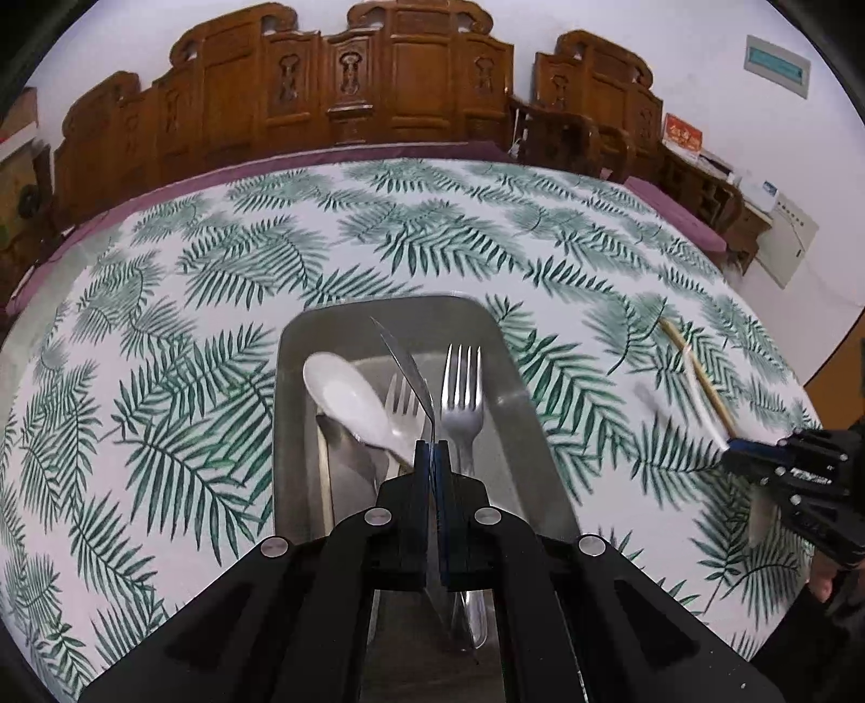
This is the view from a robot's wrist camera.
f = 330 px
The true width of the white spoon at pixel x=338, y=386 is 26 millimetres.
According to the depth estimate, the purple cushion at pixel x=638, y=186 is 969 millimetres from the camera.
